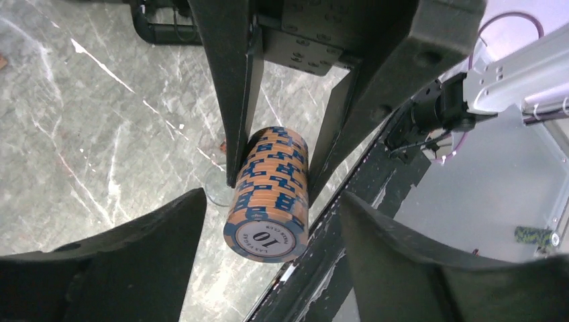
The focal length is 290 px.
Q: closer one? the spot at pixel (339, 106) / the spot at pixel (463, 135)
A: spot at pixel (339, 106)
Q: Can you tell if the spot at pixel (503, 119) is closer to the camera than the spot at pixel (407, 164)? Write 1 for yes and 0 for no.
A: 0
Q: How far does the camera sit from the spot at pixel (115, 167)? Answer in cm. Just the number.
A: 38
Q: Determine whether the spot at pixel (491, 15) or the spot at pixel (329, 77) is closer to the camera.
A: spot at pixel (329, 77)
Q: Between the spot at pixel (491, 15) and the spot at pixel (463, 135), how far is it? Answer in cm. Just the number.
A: 27
